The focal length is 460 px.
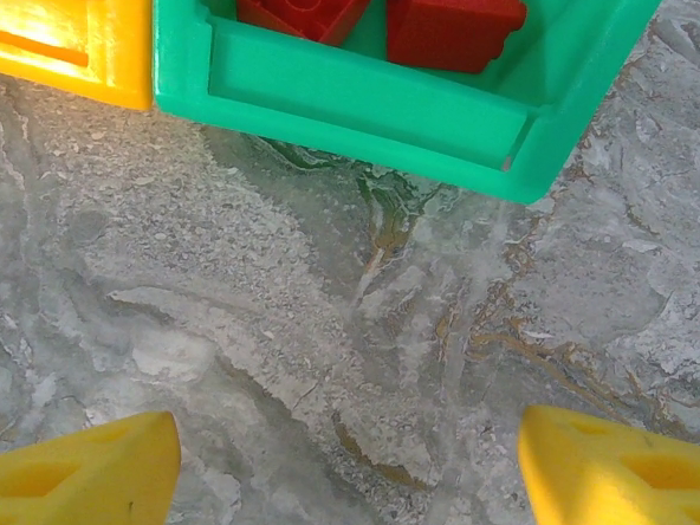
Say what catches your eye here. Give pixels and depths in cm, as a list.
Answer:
- green container (355, 85): 12.7 cm

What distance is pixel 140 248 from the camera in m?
0.150

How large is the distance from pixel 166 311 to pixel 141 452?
74mm

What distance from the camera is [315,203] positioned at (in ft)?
0.534

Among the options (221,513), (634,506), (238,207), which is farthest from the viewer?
(238,207)

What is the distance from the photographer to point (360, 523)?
14.2 centimetres

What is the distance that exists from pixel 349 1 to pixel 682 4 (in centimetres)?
16.8

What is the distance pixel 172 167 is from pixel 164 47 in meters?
0.047

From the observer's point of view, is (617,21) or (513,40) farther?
(513,40)

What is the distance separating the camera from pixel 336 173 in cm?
16.7

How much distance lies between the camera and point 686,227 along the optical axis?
185 mm

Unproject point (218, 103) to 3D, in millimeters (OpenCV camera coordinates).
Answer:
(-37, -44, 127)

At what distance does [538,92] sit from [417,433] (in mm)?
113

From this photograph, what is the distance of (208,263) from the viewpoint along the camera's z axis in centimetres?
15.2

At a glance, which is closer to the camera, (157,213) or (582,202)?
(157,213)

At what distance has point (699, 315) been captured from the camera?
0.177 metres

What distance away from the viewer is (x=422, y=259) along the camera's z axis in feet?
0.540

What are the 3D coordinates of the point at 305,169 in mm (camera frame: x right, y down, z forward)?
(-16, -33, 165)
